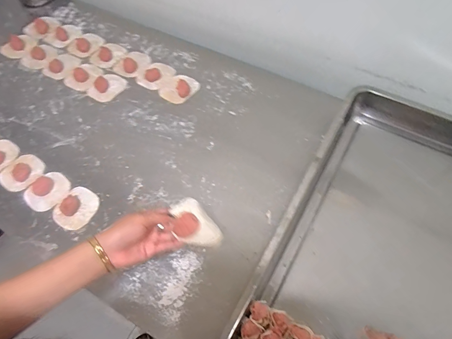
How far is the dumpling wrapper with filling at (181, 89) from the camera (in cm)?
71.6
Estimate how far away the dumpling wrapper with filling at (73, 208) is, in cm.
59.6
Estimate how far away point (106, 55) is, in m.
0.777
